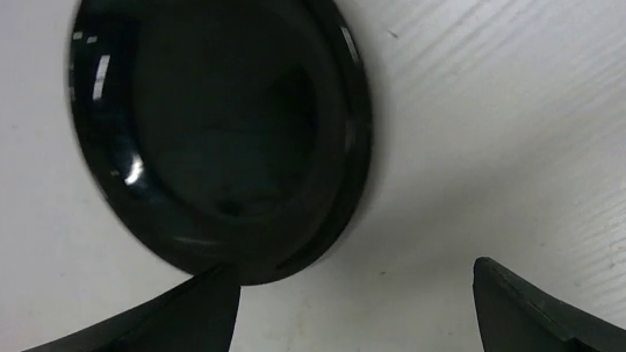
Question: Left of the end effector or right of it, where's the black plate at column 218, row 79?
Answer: Left

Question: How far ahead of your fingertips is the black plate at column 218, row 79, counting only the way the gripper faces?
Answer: Around 9.0 cm

